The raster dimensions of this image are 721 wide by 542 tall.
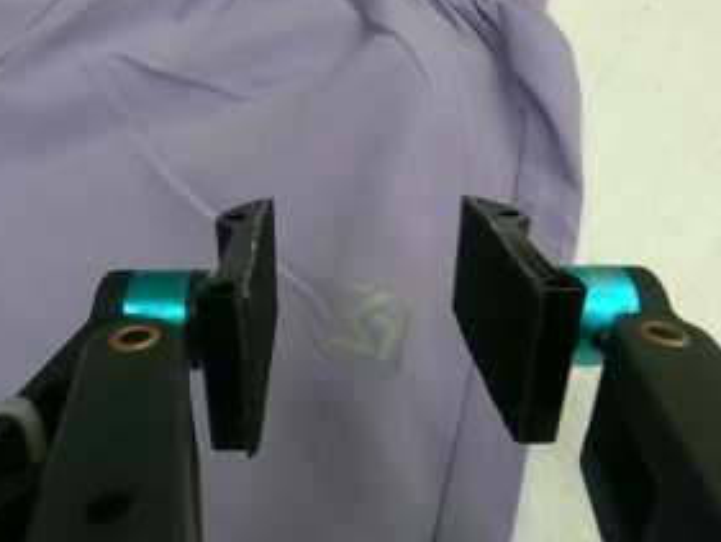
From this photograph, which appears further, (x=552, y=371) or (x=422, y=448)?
(x=422, y=448)

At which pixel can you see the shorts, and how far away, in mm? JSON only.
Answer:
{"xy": [39, 163], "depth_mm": 178}

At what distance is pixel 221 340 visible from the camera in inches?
3.13

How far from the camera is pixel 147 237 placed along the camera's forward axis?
0.164m

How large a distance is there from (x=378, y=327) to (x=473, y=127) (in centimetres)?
8.3

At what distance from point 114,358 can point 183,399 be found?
1.3cm

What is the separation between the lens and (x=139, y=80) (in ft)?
0.653

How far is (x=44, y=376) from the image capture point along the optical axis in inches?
2.83

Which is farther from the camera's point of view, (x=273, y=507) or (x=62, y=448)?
(x=273, y=507)

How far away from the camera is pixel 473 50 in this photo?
0.701 feet

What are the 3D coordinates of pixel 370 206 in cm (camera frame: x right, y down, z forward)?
(0.3, -2.0, 17.4)

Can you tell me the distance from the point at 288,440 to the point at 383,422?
24 mm

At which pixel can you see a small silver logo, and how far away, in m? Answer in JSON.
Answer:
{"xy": [370, 324], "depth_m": 0.153}

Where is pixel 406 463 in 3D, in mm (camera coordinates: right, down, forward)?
(11, 46, 135)

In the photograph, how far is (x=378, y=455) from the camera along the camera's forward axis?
0.444ft

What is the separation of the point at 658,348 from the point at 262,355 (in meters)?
0.058

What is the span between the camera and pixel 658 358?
72 millimetres

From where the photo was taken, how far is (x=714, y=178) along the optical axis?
7.29 inches

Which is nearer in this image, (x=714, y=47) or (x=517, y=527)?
(x=517, y=527)
